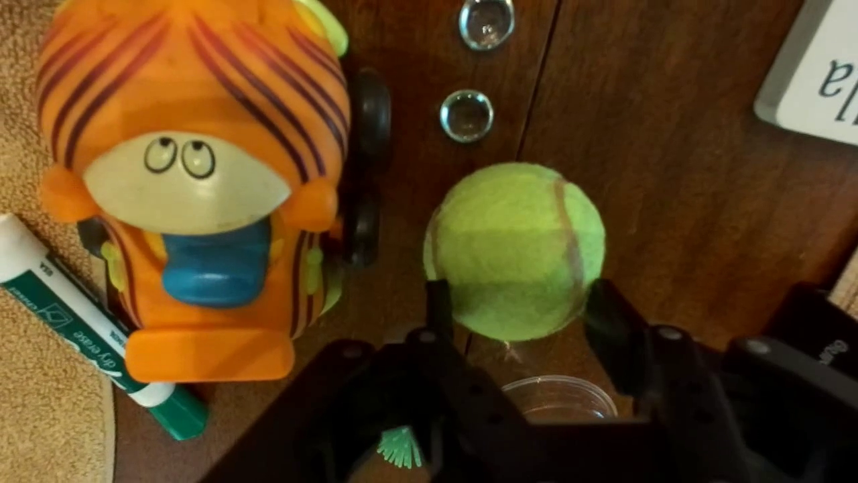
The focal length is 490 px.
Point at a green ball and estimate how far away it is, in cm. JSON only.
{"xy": [513, 241], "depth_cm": 14.5}
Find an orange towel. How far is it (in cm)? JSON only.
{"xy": [47, 430], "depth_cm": 22.0}
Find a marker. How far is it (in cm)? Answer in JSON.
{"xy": [80, 329], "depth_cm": 18.1}
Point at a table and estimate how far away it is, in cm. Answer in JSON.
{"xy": [670, 235], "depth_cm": 21.9}
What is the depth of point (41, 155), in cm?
16.4
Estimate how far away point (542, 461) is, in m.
0.075
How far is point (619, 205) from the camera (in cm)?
20.9
